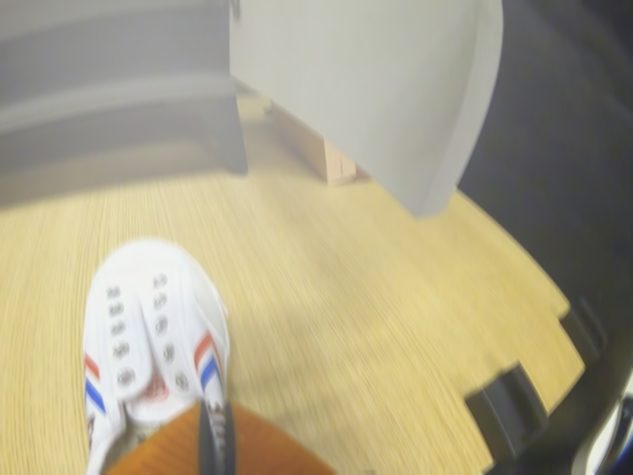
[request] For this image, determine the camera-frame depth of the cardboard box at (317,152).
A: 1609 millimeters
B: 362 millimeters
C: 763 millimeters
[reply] B
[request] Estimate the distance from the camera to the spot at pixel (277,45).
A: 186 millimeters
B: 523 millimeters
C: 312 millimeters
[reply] A
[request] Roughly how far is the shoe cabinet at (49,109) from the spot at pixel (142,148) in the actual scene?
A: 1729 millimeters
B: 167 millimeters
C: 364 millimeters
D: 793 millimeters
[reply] B
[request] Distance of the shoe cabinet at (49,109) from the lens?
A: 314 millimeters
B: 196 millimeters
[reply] B
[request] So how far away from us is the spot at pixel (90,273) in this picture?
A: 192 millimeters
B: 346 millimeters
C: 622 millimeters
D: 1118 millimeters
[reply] A
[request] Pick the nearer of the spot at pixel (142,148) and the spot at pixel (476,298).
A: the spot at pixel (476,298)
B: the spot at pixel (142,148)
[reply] A
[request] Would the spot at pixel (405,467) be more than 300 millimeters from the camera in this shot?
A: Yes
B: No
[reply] B
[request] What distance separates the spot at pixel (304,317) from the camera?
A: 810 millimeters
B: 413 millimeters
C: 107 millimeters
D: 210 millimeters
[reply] D
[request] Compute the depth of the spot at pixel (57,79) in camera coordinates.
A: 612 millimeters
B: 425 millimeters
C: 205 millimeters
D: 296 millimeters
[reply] D
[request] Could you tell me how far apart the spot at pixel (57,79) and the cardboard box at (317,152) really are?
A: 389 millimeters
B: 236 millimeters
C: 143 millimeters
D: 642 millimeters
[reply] A
